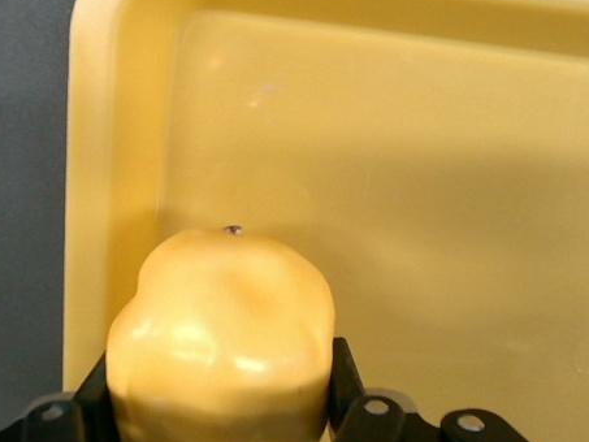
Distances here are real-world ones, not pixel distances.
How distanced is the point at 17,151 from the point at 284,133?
97 millimetres

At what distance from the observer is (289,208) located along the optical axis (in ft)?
0.598

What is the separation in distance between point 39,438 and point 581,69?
191 millimetres

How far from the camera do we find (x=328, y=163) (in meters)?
0.178

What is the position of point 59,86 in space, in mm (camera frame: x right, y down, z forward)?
(-83, -47, 169)

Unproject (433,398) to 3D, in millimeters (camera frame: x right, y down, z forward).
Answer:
(55, 71, 209)

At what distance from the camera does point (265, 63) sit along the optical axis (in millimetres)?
167

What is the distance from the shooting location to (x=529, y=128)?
17.8 cm

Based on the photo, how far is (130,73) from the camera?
0.148m

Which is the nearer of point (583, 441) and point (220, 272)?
point (220, 272)

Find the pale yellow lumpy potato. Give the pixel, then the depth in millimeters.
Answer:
(221,351), 122 millimeters

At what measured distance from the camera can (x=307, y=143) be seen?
176mm

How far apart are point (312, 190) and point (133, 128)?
0.065m

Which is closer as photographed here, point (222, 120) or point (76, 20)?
point (76, 20)

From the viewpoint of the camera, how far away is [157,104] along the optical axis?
16.4cm

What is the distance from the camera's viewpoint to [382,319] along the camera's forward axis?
0.197 metres

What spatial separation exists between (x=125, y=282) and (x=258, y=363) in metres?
0.069

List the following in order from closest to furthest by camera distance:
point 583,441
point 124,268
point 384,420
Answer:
point 384,420, point 124,268, point 583,441
